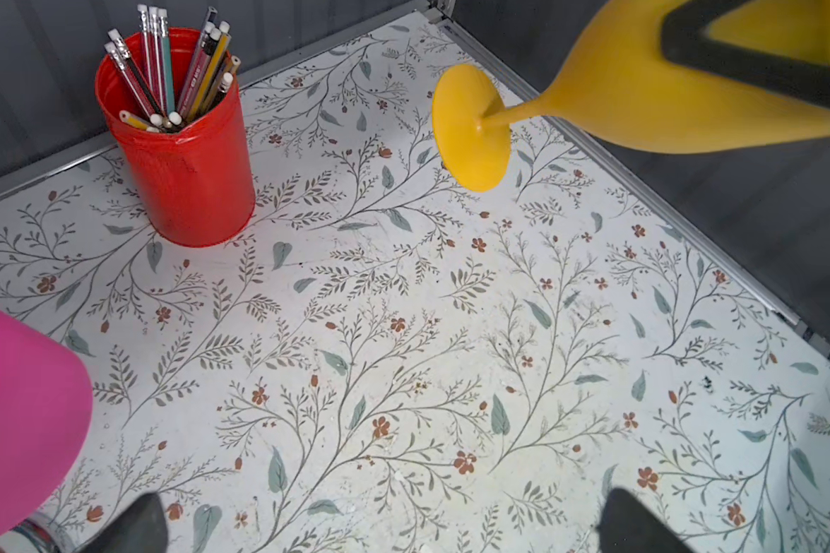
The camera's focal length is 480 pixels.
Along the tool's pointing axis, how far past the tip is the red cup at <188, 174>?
Still 30.5 centimetres.
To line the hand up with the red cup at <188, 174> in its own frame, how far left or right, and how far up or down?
Move the gripper 15.1 centimetres to the left and 3.4 centimetres down.
